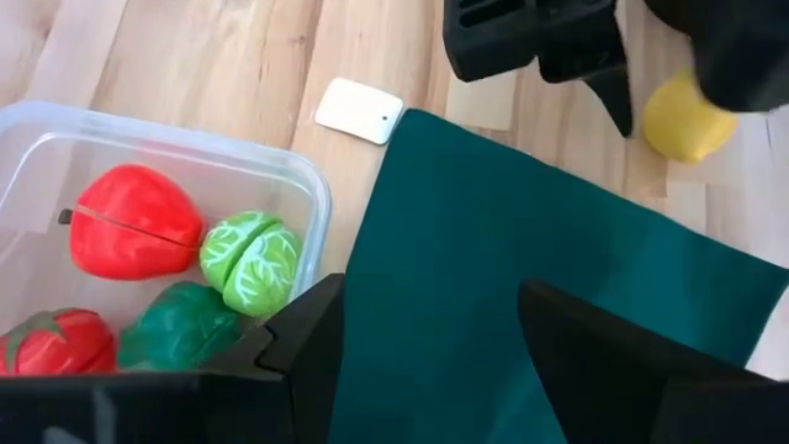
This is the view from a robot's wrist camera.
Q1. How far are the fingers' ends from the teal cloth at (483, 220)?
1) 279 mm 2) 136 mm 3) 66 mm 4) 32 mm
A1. 2)

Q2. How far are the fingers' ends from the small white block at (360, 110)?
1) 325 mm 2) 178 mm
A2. 2)

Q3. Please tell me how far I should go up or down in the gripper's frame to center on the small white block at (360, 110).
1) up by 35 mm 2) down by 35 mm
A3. 1)

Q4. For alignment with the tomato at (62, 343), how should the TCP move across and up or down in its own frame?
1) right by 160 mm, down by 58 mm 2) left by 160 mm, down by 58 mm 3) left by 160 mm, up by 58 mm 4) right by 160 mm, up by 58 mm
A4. 2)

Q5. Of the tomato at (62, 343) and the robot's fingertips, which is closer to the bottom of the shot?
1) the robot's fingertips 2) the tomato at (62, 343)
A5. 2)

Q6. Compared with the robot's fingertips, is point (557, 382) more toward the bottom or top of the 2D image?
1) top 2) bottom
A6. 2)

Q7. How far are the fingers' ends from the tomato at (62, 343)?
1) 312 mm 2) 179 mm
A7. 2)

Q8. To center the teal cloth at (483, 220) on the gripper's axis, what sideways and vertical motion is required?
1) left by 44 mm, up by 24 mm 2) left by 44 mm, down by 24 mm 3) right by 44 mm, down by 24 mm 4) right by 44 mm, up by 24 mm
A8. 3)

